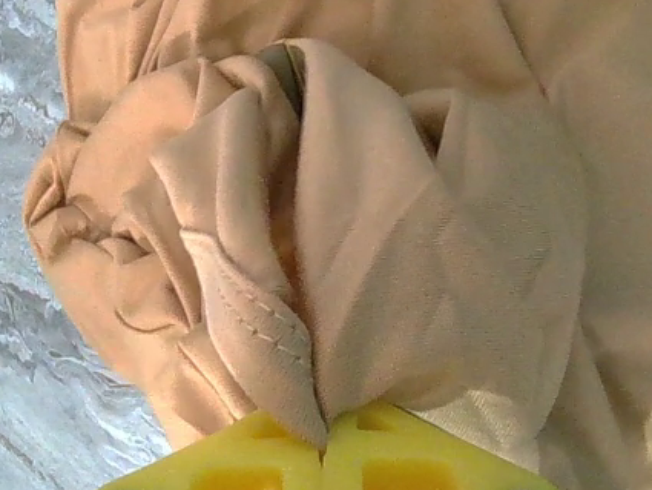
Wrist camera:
What is the depth value of the stitched hem seen at (260, 315), in inches?
3.4
Is the fabric seen at (513, 62) further back in the scene than the spot at pixel (79, 31)? (Y/N)
N.
Distance of the fabric seen at (513, 62) relative to the stitched hem seen at (260, 315), in inches?
4.9
Work out whether the spot at pixel (172, 252) or the spot at pixel (609, 182) is the more distant one.
spot at pixel (172, 252)
